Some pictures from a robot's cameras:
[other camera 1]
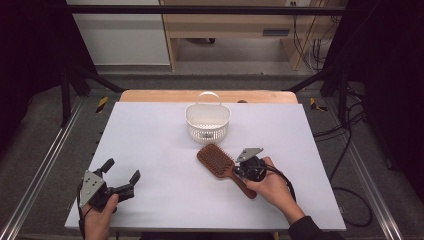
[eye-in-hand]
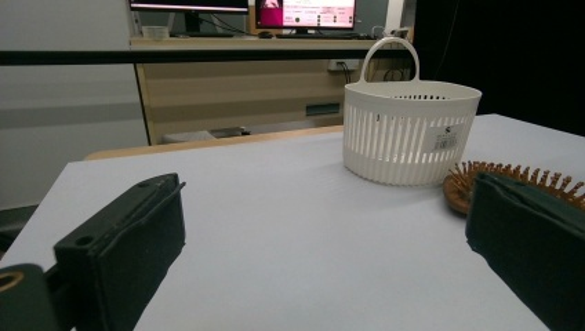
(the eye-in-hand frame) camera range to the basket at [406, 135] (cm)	31.3
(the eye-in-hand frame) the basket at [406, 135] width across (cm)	16.1
